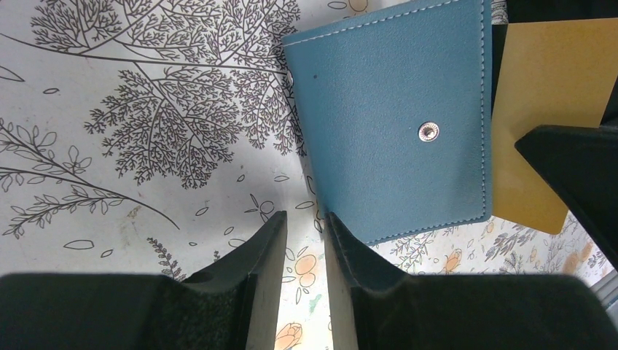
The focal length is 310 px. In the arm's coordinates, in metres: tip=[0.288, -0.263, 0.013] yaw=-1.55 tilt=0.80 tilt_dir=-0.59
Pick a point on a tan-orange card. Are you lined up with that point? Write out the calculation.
Tan-orange card: pixel (559, 69)
Where the gripper would land if lowered straight down: (297, 212)
Gap right in the picture ≈ 0.069 m
Gap up in the picture ≈ 0.067 m
Picture right, in the arm's axes = (cos(yaw), sin(yaw)) = (cos(-1.55), sin(-1.55)) = (0.021, -1.000)
Picture up, in the arm's axes = (-sin(yaw), cos(yaw)) = (1.000, 0.021)
Move = gap right * picture right + gap up * picture up = 0.069 * (0.021, -1.000) + 0.067 * (1.000, 0.021) = (0.068, -0.068) m
New position = tip + move = (0.288, -0.263) + (0.068, -0.068) = (0.356, -0.331) m
Distance to move = sqrt(0.068^2 + (-0.068)^2) = 0.096 m
Lined up (within 0.02 m)? 0.096 >= 0.02, so no
